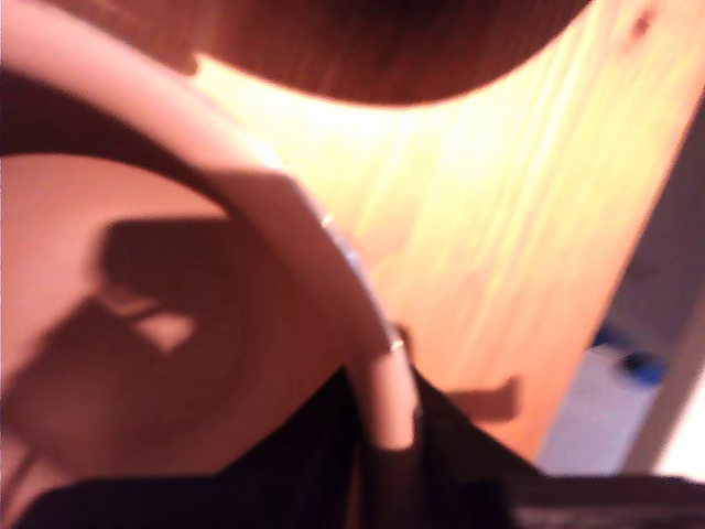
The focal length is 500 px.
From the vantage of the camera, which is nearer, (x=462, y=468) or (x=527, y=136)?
(x=462, y=468)

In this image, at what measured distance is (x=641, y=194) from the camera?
0.650 feet

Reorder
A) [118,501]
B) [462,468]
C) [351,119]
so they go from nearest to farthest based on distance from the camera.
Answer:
1. [118,501]
2. [462,468]
3. [351,119]

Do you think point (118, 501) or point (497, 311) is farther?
point (497, 311)

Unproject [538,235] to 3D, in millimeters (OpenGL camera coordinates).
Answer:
(72, 11, -197)

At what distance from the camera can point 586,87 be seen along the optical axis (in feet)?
0.60

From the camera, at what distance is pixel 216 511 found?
0.177 feet

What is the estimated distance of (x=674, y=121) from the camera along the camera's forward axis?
0.19 m

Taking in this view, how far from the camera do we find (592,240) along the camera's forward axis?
0.20 m

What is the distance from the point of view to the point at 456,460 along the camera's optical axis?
8.3 centimetres

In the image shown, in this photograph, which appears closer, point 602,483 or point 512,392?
point 602,483

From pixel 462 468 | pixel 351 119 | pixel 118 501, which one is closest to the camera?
pixel 118 501

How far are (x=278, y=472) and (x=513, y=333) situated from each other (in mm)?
150

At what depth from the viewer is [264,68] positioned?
0.17m

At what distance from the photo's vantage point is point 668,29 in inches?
7.13

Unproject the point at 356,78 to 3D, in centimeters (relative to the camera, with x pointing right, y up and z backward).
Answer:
(0.0, 6.4, -17.3)

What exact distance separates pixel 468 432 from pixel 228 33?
0.466ft

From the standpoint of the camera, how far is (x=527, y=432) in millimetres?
221

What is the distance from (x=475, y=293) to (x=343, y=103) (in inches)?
3.54

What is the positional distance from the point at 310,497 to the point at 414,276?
0.403 ft

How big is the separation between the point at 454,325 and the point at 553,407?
6.2cm

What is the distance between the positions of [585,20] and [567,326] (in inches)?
4.62

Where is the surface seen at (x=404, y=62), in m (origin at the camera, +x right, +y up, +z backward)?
(0.017, 0.069, -0.173)
